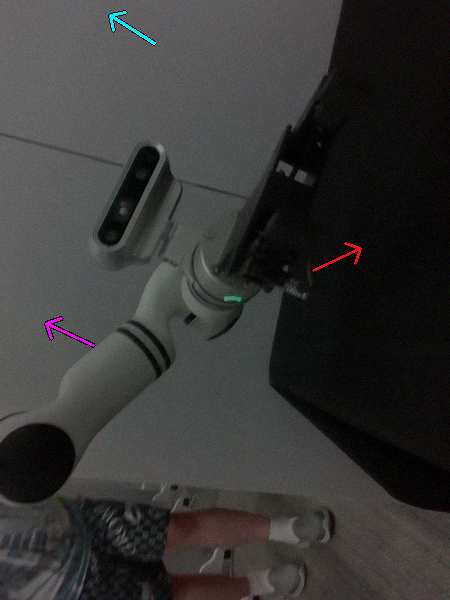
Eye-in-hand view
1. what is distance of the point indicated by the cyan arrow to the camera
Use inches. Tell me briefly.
Depth: 27 inches.
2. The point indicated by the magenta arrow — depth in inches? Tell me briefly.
Somewhere near 27 inches.
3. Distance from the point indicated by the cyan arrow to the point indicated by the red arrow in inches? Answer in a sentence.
The distance is about 16 inches.
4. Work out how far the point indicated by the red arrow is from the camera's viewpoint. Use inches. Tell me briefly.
24 inches, roughly.
